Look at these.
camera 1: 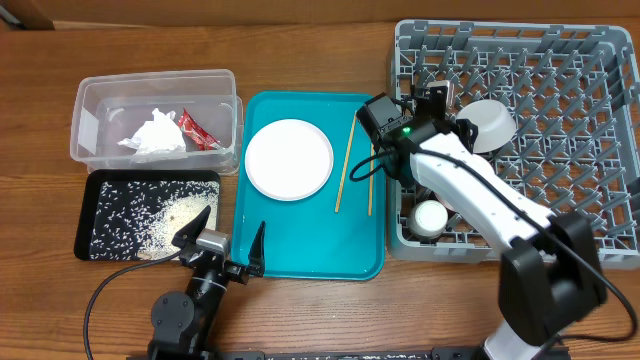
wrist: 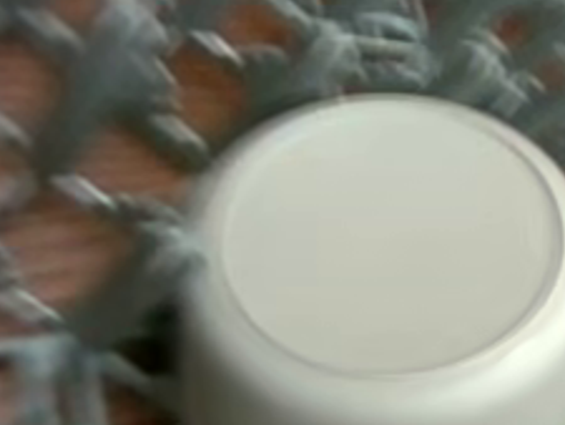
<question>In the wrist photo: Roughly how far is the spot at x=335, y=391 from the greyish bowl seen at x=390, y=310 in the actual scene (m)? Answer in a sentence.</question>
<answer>The vector from the spot at x=335, y=391 to the greyish bowl seen at x=390, y=310 has a length of 0.022 m.</answer>
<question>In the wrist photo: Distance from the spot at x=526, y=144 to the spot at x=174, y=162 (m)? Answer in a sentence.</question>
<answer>The vector from the spot at x=174, y=162 to the spot at x=526, y=144 has a length of 0.122 m.</answer>
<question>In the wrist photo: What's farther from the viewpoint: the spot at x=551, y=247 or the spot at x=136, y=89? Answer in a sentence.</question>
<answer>Comparing the spot at x=551, y=247 with the spot at x=136, y=89, the object at greater depth is the spot at x=136, y=89.</answer>
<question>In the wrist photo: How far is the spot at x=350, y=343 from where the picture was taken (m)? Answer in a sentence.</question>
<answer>Looking through the camera, the spot at x=350, y=343 is about 0.169 m away.</answer>
